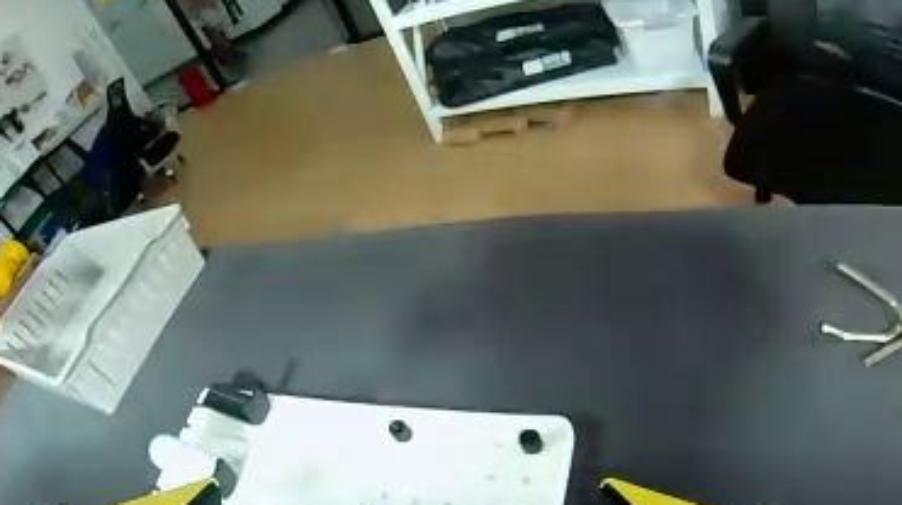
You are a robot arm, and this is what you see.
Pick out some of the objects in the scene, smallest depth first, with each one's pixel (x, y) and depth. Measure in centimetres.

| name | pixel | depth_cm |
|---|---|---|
| white metal shelf | [618, 78] | 167.2 |
| black bag | [482, 59] | 180.6 |
| cardboard box | [470, 129] | 200.7 |

